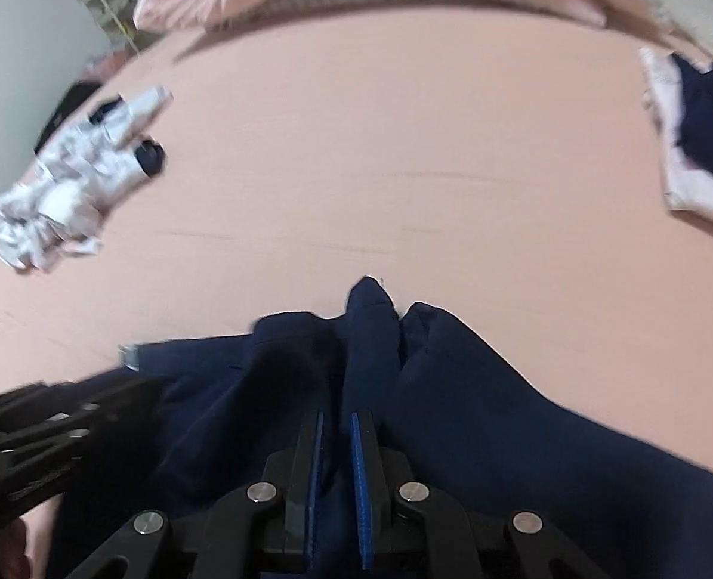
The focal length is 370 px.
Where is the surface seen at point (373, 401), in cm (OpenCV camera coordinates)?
(0.7, 4.3, 13.6)

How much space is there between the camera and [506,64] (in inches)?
10.95

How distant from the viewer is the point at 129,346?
204 mm

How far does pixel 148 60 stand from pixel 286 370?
1.09 m

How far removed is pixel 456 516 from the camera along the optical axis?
64mm

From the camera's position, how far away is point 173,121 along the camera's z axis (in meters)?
0.40

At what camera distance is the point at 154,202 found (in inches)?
11.52

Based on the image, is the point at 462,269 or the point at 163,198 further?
the point at 163,198

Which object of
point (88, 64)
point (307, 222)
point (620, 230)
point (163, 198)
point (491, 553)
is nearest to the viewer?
point (491, 553)

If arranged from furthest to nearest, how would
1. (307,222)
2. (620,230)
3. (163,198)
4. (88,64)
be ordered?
(88,64)
(163,198)
(307,222)
(620,230)

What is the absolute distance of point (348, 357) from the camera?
0.478ft

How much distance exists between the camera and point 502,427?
12.6 cm

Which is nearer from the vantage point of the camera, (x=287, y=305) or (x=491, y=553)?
(x=491, y=553)

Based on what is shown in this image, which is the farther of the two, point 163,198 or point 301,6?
point 301,6

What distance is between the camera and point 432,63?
302mm

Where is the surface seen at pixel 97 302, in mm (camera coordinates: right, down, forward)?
(-209, 6, 242)

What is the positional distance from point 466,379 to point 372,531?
81 mm

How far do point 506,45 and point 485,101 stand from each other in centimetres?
13.9

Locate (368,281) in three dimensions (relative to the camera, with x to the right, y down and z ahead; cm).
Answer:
(0.6, -0.4, 17.5)

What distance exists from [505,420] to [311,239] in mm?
143

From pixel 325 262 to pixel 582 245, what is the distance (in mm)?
139

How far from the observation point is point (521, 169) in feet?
0.66

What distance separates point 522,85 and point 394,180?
163 mm
